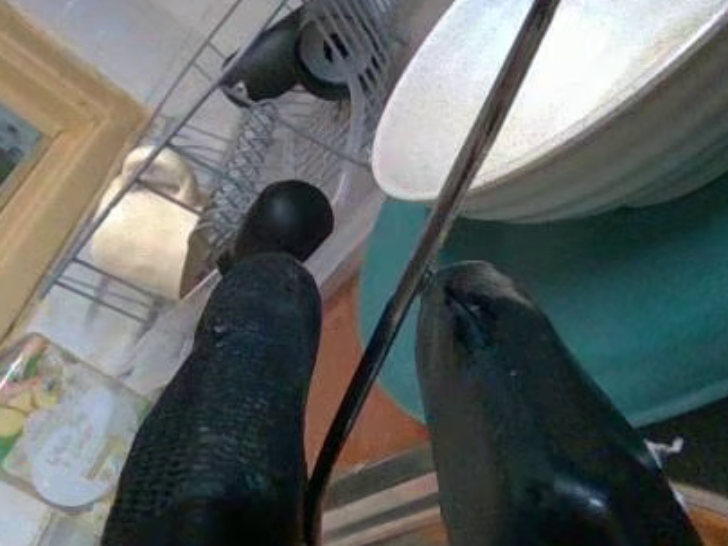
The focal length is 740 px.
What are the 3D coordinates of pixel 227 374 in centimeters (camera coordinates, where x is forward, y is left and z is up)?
(6.8, 1.3, -1.0)

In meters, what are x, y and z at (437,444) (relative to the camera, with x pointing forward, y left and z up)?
(0.086, -0.008, -0.020)

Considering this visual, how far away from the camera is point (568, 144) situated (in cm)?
15.9

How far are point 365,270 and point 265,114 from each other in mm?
368

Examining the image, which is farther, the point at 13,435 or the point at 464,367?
the point at 13,435

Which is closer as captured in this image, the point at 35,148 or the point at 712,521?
the point at 712,521

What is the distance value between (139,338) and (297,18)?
0.940 feet

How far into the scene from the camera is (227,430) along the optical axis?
0.062 meters

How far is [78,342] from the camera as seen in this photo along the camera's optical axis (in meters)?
0.546

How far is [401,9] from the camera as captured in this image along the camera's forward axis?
1.954 ft

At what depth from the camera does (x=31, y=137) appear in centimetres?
68.3

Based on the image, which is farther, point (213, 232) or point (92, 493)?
point (213, 232)

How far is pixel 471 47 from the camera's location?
29.4cm

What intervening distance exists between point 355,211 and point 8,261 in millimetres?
311

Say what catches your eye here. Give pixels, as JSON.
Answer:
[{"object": "thin metal utensil", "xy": [493, 106]}]

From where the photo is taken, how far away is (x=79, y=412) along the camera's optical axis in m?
0.381

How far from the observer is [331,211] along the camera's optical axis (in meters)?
0.410

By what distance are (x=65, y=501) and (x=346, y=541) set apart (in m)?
0.183
